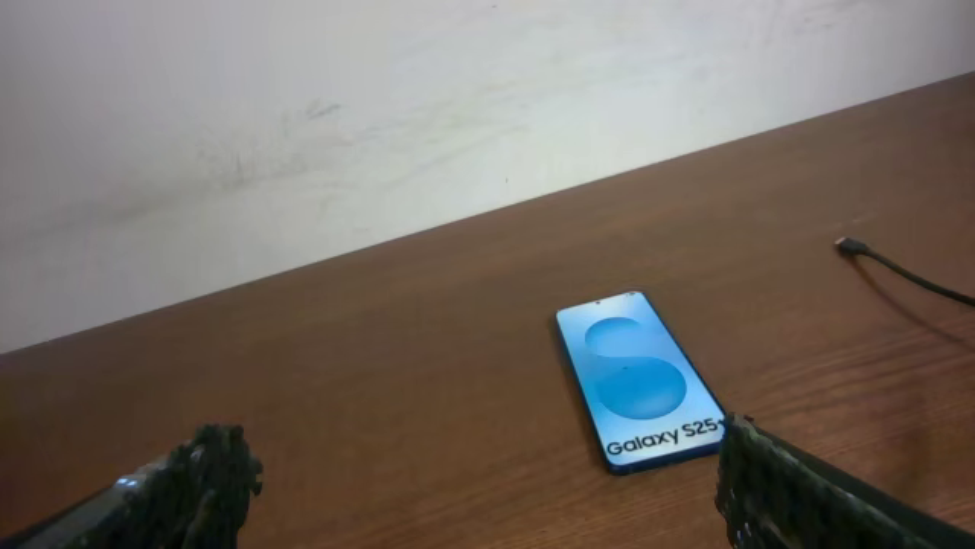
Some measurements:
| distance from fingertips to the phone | 23.5 centimetres. |
